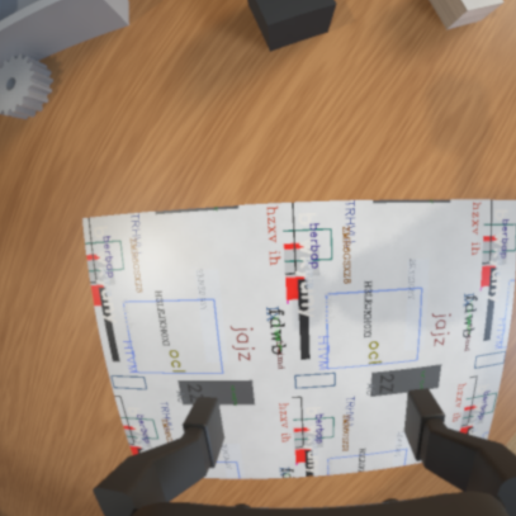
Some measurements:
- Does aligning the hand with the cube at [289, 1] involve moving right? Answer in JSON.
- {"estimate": false}
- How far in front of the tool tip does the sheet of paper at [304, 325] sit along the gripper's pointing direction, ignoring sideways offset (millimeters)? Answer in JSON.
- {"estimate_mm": 95}
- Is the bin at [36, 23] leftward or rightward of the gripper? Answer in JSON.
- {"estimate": "left"}
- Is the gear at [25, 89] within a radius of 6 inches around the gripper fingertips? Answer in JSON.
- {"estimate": false}
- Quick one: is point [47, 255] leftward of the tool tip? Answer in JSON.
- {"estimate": true}
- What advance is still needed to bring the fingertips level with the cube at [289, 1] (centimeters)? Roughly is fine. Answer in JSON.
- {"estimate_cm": 5}
